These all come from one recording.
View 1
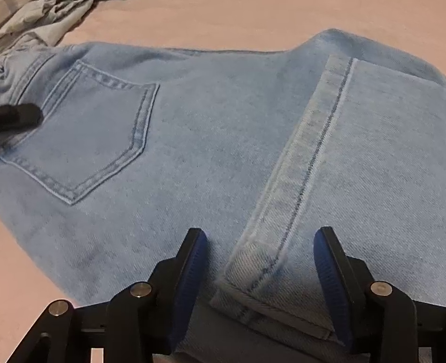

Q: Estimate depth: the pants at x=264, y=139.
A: Approx. 5.6 in.
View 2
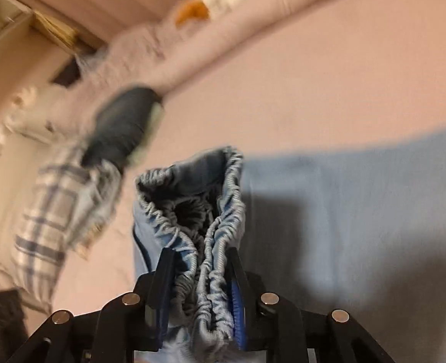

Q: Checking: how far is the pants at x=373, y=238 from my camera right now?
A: Approx. 5.1 in.
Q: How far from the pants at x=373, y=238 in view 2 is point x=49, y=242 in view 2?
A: Approx. 29.7 in.
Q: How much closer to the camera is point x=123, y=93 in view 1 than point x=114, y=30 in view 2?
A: 38.5 in.
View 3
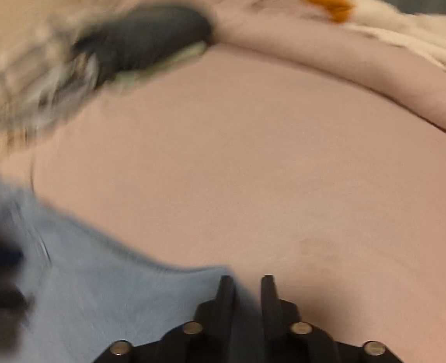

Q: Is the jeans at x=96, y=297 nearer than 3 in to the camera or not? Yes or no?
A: No.
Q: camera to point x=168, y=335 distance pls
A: Approx. 2.6 in.
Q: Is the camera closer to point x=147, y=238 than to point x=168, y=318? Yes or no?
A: No.
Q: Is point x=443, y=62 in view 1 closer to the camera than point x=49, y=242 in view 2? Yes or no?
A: Yes.
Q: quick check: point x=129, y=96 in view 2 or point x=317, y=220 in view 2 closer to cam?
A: Point x=317, y=220 in view 2.
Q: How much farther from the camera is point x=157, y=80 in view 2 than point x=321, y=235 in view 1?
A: 18.7 in.
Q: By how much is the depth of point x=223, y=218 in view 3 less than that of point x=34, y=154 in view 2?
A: 27.0 in.
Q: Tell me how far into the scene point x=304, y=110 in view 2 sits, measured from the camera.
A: Approx. 9.7 in.
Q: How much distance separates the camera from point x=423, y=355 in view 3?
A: Approx. 2.6 in.
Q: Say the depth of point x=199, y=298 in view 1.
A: Approx. 4.3 in.
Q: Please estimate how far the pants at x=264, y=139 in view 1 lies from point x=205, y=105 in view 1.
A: Approx. 1.7 in.
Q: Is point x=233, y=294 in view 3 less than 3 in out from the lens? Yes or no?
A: No.
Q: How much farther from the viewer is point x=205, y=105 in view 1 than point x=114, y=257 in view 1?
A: Approx. 1.5 in.
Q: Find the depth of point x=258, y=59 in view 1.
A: Approx. 6.8 in.
